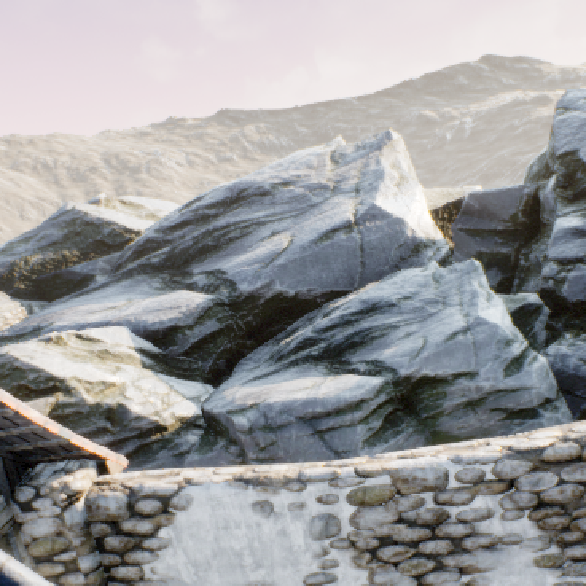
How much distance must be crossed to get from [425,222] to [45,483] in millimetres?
12480

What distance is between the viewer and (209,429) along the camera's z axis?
35.2ft

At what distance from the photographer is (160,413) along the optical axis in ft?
35.2

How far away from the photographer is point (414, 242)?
14100 mm

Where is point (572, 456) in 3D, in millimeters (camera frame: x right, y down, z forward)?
(2635, 1544, 4658)

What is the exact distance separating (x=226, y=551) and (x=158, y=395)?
6.53m

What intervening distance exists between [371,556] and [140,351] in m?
8.88

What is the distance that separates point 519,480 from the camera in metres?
4.76

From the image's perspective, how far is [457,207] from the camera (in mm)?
18249

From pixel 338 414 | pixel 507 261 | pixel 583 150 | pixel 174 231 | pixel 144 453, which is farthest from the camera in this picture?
pixel 174 231

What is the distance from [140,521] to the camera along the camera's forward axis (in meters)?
5.14

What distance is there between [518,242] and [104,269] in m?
16.1

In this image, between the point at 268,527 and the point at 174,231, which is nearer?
the point at 268,527

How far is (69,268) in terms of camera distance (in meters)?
21.6

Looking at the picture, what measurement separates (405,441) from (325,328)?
11.4 ft

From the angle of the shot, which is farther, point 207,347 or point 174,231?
point 174,231

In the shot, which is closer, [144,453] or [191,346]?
[144,453]

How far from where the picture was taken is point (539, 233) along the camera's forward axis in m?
15.1

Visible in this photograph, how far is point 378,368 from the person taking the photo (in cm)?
916

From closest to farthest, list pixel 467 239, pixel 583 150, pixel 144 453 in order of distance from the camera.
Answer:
pixel 144 453
pixel 583 150
pixel 467 239

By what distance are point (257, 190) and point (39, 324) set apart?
27.8 ft

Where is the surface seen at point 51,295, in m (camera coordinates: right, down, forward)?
(-10.38, 0.15, 22.25)

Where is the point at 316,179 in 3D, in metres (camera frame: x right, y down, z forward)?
(0.83, -3.99, 18.28)
